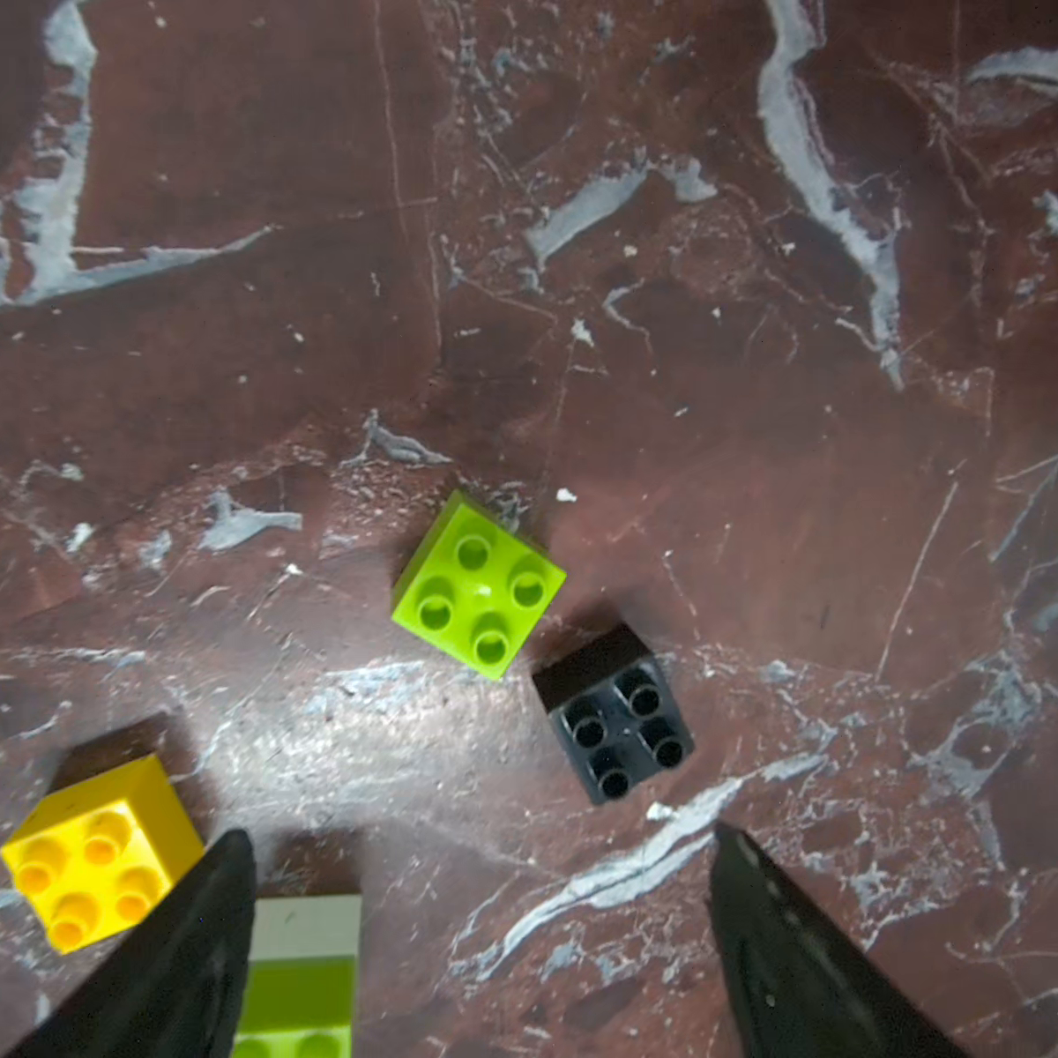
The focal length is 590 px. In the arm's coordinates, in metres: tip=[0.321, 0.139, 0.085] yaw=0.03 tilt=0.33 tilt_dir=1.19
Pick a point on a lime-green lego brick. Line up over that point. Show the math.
Lime-green lego brick: at (480, 585)
Going straight down, the gripper lands at: (451, 665)
Gap right in the picture ≈ 0.006 m
Gap up in the picture ≈ 0.027 m
Picture right, in the arm's axes = (cos(yaw), sin(yaw)) = (cos(0.03), sin(0.03)) = (1.000, 0.030)
Picture up, in the arm's axes = (-sin(yaw), cos(yaw)) = (-0.030, 1.000)
Move = gap right * picture right + gap up * picture up = 0.006 * (1.000, 0.030) + 0.027 * (-0.030, 1.000) = (0.005, 0.027) m
Target = tip + move = (0.321, 0.139) + (0.005, 0.027) = (0.326, 0.166) m
Length of the move = sqrt(0.005^2 + 0.027^2) = 0.027 m
Lined up before moving (within 0.02 m)? 0.027 >= 0.02, so no
